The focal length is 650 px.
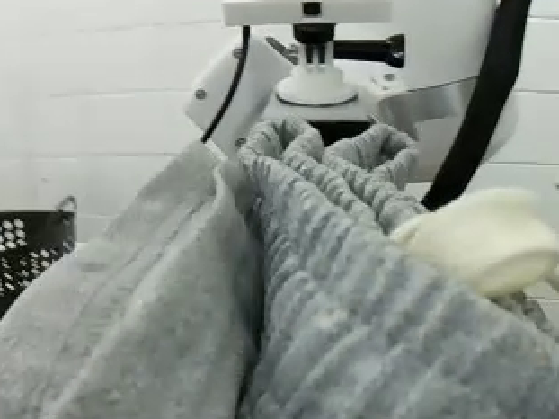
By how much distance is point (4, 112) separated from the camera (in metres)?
1.935

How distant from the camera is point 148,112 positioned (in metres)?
1.853

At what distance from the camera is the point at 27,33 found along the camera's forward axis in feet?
6.104

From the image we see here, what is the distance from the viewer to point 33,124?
1.929 metres

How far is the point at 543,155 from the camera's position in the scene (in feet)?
5.437

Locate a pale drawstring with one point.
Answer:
(505, 245)

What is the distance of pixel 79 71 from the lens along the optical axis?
1.862m

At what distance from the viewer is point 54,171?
76.79 inches

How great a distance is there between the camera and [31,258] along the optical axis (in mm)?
1025
